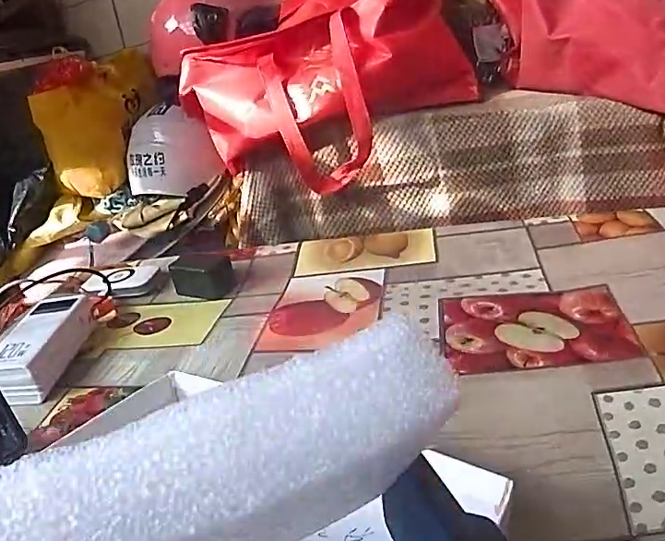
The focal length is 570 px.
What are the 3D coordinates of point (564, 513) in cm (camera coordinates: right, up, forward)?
(13.3, -12.5, 27.2)

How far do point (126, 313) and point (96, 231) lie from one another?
0.343 meters

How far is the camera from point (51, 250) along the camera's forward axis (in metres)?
1.009

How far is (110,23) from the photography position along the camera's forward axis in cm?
108.6

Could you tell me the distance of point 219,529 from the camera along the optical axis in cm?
7.3

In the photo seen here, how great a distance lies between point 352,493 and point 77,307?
520 millimetres

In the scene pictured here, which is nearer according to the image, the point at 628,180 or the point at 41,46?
the point at 628,180

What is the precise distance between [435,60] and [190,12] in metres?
0.405

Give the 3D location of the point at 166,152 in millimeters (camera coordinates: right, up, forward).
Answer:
(-274, 202, 920)

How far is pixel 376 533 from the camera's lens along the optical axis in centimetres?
27.7

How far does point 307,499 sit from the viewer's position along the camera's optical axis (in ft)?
0.272

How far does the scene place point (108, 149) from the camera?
0.950 meters

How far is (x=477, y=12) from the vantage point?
0.830 meters

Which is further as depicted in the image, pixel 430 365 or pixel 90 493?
pixel 430 365

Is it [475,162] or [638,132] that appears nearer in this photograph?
[638,132]

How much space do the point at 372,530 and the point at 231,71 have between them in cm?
67.2

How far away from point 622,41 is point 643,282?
0.331m

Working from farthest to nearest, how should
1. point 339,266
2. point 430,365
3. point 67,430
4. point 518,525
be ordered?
point 339,266
point 67,430
point 518,525
point 430,365

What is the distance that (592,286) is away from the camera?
486 millimetres

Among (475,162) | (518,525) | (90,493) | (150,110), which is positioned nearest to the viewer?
(90,493)

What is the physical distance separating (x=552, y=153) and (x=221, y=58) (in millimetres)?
481

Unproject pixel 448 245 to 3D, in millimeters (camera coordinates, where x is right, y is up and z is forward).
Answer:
(129, 28, 619)

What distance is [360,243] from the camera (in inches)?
25.88
